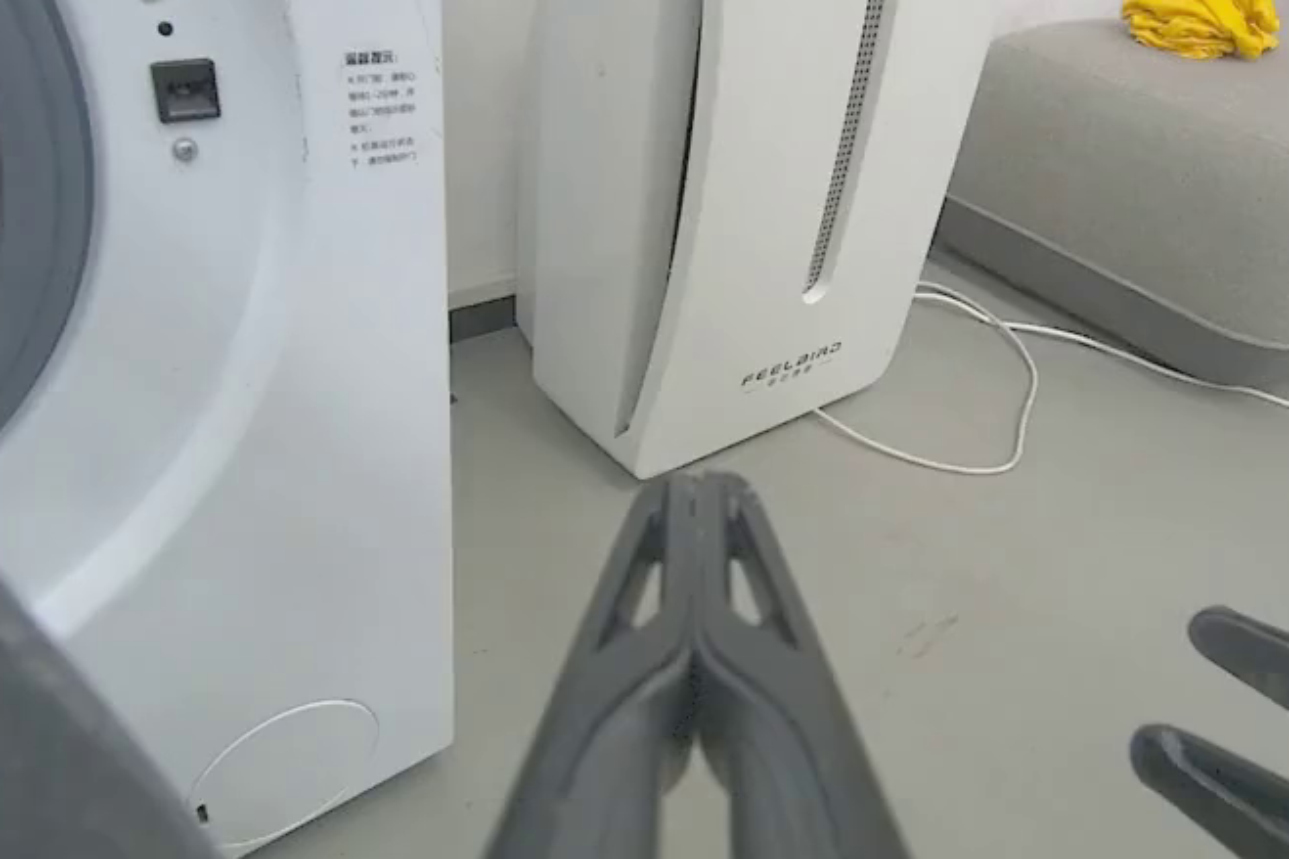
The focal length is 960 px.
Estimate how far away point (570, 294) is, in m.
0.941
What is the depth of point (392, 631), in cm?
56.1
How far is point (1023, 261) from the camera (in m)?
1.368
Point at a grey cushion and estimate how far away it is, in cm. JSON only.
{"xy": [1231, 198], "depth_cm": 113.6}
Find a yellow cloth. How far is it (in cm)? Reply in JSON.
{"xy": [1198, 12], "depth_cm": 124.5}
